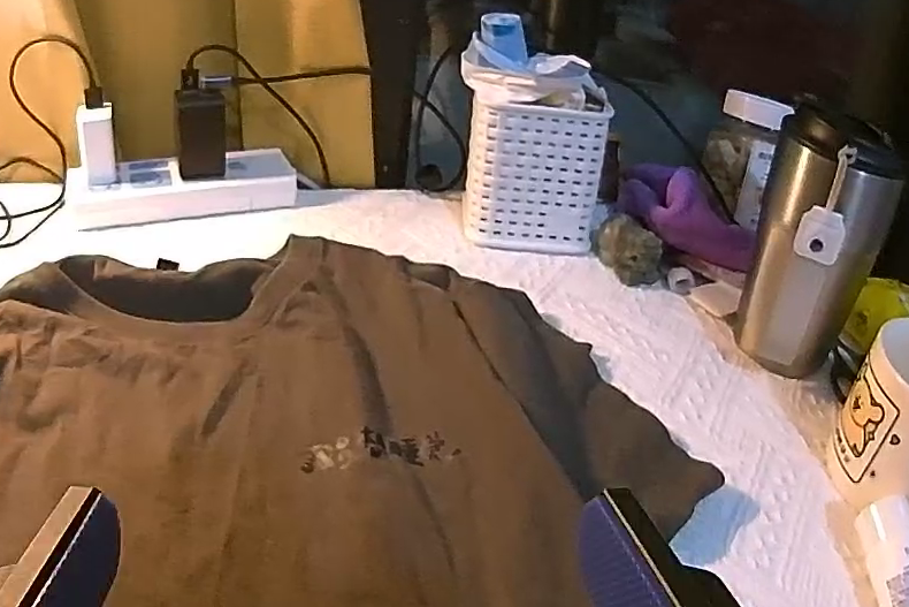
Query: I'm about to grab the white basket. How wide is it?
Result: about 3.9 inches
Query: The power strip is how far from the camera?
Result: about 22.1 inches
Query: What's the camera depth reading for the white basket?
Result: about 19.1 inches
